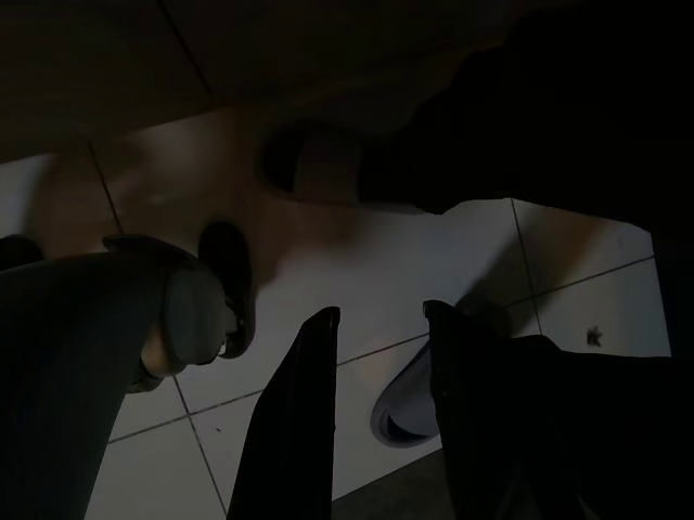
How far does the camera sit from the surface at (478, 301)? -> 65.6 centimetres
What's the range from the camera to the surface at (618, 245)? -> 68.9 centimetres
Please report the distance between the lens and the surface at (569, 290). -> 68.3 centimetres
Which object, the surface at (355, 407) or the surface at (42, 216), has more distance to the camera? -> the surface at (355, 407)
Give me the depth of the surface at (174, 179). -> 55.8 centimetres
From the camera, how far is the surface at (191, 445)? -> 60.6 centimetres
